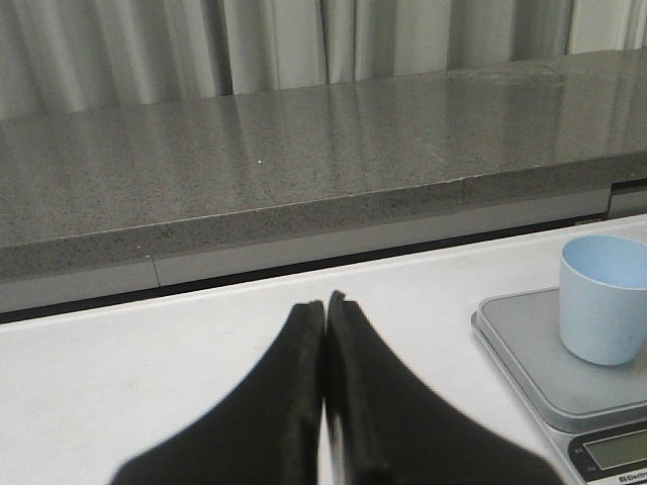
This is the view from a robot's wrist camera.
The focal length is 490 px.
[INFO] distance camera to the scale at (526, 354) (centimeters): 40.7
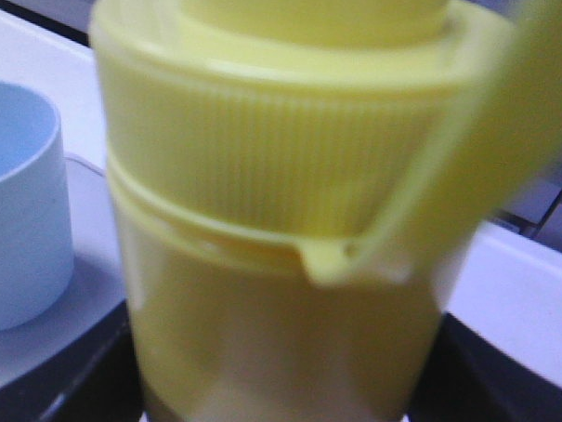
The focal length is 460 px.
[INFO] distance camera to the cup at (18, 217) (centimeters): 15.2
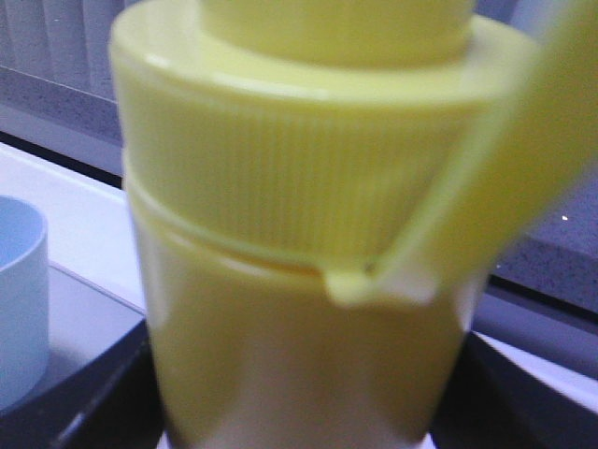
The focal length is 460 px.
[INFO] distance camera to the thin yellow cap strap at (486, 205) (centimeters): 6.5
